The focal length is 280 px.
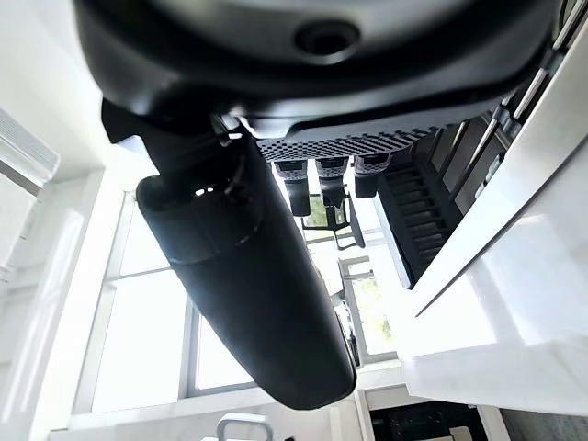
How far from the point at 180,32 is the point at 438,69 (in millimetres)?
42

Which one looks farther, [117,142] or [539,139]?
[539,139]

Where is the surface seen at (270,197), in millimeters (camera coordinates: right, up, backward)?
(-6, 8, -69)

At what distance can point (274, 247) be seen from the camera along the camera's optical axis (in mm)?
70

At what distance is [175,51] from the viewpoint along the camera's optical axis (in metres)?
0.042

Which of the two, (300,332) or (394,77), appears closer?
(394,77)

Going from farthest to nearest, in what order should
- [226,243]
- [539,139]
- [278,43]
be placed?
[539,139] → [226,243] → [278,43]

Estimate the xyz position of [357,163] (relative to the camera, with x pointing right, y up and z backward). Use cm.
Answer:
(3.5, 3.6, -15.1)

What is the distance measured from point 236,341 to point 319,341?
0.079 ft

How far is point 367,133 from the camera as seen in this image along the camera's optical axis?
0.223 feet

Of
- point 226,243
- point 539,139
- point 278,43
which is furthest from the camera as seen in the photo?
point 539,139

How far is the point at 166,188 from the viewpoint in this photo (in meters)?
0.061

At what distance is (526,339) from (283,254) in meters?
0.108

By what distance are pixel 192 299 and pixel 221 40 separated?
0.195ft

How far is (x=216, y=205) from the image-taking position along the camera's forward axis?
6.0 cm

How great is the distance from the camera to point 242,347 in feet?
0.263

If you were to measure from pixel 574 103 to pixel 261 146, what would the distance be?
8.4cm

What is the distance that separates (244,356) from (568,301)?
0.336 feet

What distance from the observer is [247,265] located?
0.069m

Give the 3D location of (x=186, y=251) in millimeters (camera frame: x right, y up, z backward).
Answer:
(-25, -5, -65)

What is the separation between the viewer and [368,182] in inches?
6.72

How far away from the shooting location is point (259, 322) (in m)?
0.076

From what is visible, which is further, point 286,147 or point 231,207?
point 286,147
